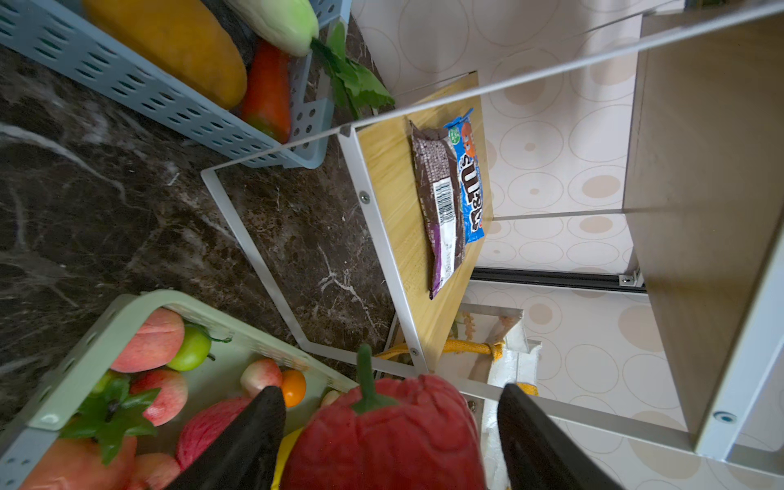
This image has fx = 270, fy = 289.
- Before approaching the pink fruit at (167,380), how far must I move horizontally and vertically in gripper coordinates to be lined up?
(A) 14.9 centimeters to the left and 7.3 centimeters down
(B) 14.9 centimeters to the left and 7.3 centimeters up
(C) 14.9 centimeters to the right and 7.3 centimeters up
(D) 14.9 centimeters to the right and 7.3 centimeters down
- (A)
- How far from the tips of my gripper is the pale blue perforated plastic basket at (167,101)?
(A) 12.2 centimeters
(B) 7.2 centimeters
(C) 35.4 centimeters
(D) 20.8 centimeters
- (D)
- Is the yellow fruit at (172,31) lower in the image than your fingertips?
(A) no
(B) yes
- (A)
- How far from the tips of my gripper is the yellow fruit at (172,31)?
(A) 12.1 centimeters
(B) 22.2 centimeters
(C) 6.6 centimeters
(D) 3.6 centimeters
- (B)
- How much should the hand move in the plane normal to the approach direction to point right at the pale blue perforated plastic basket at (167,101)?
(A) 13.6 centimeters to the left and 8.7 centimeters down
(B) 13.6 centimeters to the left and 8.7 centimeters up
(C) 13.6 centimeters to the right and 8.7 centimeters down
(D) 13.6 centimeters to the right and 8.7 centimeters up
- (B)
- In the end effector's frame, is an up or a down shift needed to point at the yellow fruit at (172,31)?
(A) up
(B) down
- (A)
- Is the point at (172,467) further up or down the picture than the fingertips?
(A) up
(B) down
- (B)
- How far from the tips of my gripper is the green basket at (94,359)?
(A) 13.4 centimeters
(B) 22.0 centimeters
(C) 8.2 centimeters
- (A)
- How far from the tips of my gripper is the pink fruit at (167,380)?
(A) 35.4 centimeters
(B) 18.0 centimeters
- (B)
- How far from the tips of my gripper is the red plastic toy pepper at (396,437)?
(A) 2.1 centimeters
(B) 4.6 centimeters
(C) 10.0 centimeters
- (A)
